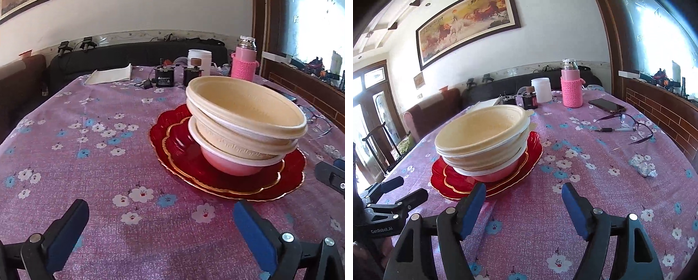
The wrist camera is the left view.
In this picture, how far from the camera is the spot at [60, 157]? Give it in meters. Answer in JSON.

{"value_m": 0.224}

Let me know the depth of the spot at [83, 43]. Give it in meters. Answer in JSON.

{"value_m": 1.329}

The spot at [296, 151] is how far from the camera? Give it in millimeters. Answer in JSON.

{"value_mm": 193}

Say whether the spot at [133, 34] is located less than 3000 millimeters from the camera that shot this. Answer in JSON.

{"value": true}

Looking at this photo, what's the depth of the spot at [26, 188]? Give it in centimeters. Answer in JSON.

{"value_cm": 16.4}

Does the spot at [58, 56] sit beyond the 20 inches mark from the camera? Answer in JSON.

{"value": true}

